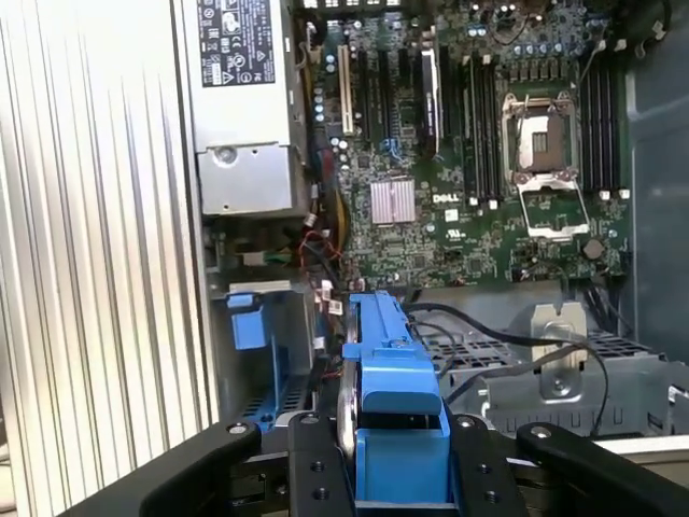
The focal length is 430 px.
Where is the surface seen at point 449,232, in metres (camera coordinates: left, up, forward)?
(-0.113, 0.035, 0.457)

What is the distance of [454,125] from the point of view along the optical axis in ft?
1.468

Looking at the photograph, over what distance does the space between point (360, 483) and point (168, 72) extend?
301 mm

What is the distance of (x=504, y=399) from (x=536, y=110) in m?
0.295

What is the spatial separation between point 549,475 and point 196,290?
26.3cm

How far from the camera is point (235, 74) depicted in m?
0.299

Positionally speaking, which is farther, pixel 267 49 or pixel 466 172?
pixel 466 172

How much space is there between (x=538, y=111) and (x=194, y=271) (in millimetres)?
379

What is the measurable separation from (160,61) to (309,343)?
0.232 m

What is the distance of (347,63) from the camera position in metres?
0.432

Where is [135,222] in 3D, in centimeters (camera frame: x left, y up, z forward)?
(15.3, 3.1, 31.1)

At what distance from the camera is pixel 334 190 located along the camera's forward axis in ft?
1.258

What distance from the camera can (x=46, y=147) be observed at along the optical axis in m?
0.308

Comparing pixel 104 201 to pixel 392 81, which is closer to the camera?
pixel 104 201

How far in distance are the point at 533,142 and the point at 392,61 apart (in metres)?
0.171

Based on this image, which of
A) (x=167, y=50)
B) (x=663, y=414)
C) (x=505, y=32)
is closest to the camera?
(x=167, y=50)

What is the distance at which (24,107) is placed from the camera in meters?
0.305

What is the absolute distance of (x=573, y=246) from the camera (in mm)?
456

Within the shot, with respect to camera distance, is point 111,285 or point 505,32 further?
point 505,32

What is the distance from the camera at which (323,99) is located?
442 mm

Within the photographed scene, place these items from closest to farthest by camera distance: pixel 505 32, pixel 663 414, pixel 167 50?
pixel 167 50 → pixel 663 414 → pixel 505 32

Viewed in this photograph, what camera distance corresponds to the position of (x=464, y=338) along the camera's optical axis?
0.470 metres

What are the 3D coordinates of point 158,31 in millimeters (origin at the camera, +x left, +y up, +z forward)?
(130, 163, 296)
